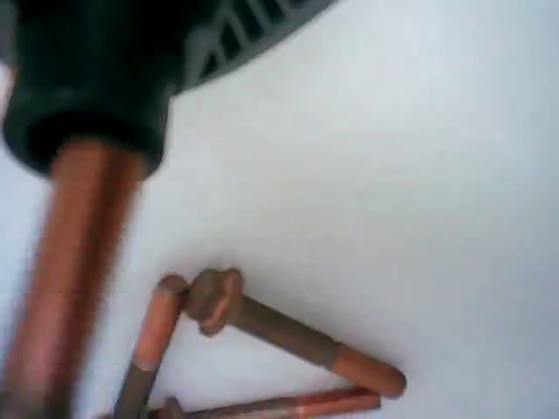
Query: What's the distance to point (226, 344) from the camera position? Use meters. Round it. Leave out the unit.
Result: 0.20
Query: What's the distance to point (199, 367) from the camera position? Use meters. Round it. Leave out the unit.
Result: 0.20
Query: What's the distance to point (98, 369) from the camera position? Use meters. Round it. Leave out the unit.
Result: 0.20
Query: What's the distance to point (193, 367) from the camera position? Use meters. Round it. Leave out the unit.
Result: 0.19
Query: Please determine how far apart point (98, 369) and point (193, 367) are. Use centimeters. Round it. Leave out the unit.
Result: 5
